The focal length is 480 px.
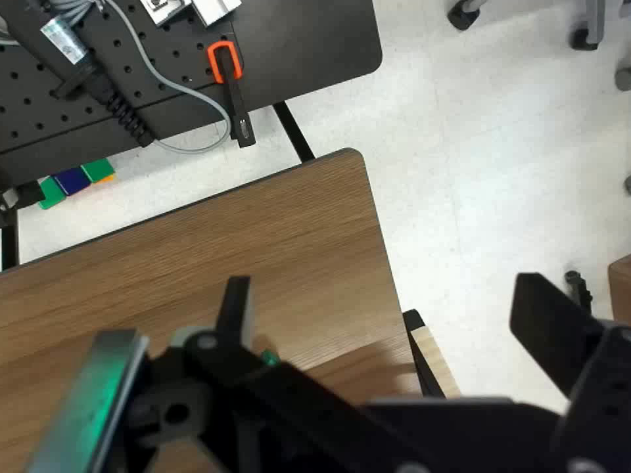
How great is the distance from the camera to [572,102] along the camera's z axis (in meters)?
1.445

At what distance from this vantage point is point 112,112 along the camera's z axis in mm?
482

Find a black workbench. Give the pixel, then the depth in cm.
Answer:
(303,46), 52.7 cm

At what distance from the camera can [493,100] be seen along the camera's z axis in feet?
4.555

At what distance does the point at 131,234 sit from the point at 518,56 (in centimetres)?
121.8

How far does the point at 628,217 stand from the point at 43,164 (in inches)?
69.30

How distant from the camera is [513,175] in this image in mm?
1489

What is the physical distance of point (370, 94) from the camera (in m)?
1.308

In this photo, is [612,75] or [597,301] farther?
[597,301]

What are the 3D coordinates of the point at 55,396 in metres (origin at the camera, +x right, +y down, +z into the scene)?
(-0.333, 0.205, 0.609)

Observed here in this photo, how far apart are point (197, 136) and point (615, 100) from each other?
4.065 feet

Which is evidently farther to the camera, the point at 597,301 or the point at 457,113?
the point at 597,301

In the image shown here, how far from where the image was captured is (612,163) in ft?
5.105

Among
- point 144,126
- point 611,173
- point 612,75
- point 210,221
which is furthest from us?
point 611,173

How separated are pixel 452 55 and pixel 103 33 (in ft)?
3.487

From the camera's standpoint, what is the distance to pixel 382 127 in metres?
1.347

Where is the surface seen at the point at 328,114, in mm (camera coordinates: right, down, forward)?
(35, -329, 1304)

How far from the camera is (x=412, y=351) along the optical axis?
0.773 meters
